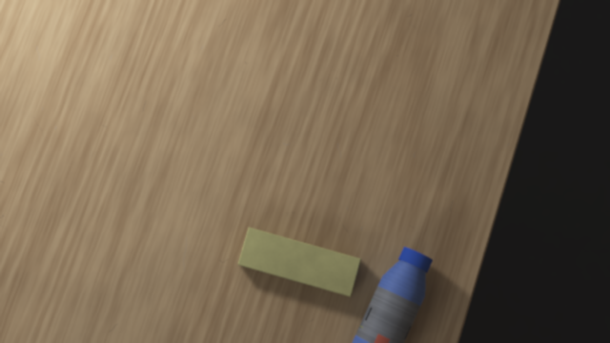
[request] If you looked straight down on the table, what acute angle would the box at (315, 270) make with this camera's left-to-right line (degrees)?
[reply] 16
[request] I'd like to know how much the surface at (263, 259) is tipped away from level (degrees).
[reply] 0
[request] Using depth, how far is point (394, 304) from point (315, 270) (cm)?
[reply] 8
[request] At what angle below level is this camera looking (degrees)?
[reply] 82
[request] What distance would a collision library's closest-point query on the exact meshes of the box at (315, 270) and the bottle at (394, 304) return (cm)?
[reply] 2
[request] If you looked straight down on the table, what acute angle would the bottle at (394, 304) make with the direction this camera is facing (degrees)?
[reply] 30
